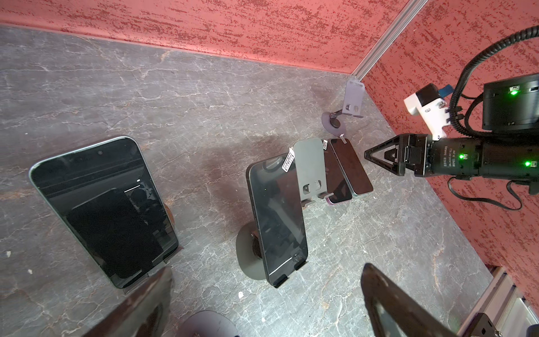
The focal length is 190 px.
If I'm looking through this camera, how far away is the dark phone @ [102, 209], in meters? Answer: Around 0.170 m.
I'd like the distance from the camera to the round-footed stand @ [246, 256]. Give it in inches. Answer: 11.4 in or so.
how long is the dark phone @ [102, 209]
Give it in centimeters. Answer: 14.4 cm end to end.
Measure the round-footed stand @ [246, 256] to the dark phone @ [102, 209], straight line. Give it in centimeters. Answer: roughly 19.1 cm
